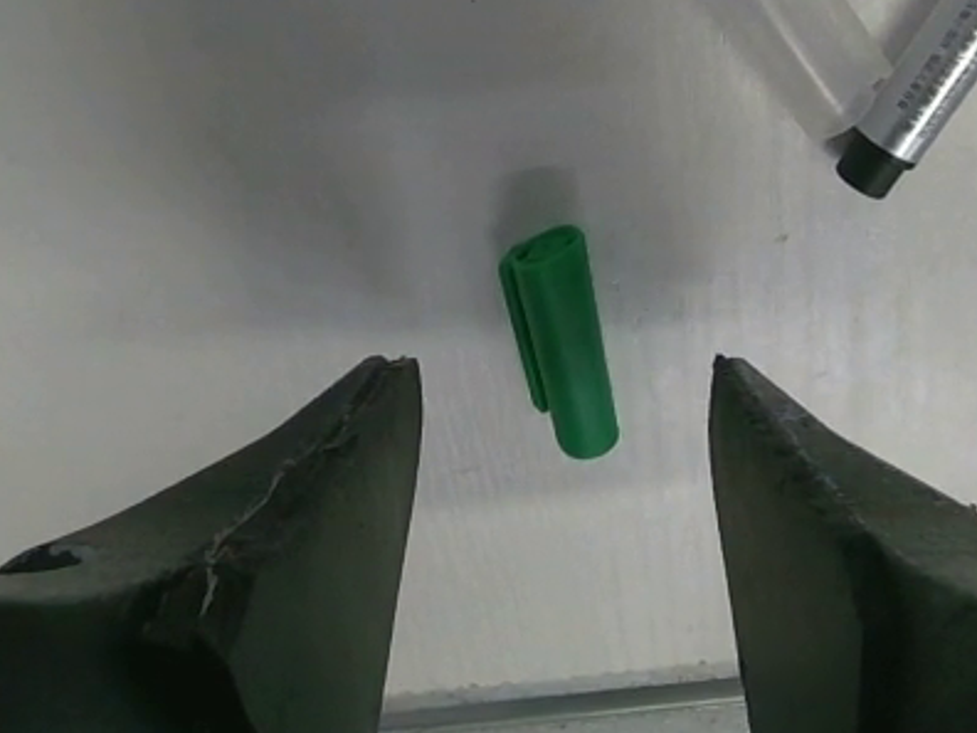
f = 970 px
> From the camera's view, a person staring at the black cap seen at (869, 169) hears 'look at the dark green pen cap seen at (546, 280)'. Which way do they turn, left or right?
left
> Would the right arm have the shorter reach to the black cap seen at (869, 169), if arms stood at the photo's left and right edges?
yes
